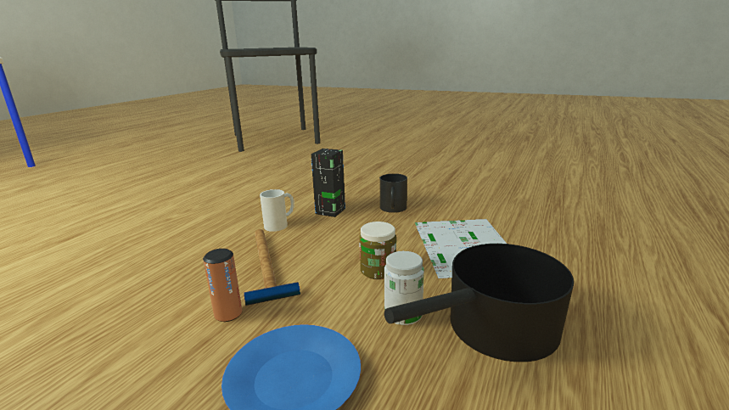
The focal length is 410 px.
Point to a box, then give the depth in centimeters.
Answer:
[328, 182], 119.0 centimeters

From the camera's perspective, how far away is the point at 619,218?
1171 mm

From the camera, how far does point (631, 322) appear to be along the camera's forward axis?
75.2 cm

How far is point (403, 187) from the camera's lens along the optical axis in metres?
1.228

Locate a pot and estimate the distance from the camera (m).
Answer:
[497,317], 0.644 m

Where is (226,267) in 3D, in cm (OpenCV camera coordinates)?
(-24.9, 11.3, 74.0)

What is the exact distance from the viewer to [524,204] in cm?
128.7

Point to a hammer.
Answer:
(268,278)

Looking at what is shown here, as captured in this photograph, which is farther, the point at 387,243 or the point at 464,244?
the point at 464,244

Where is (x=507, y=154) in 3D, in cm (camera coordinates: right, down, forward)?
(64.5, -22.8, 183.4)

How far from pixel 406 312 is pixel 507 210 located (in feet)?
2.544

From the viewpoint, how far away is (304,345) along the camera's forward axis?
0.705 meters

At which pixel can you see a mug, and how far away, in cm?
(393, 193), 119.2 cm

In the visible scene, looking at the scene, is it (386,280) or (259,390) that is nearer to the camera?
(259,390)

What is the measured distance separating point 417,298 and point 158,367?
451 mm

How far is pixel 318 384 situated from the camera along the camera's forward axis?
0.628 meters

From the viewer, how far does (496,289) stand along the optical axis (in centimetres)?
83.8

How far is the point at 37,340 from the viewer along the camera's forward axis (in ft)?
2.441

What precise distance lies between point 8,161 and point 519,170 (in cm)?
228.8

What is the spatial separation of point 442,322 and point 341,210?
0.576m

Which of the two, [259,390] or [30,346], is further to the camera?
[30,346]
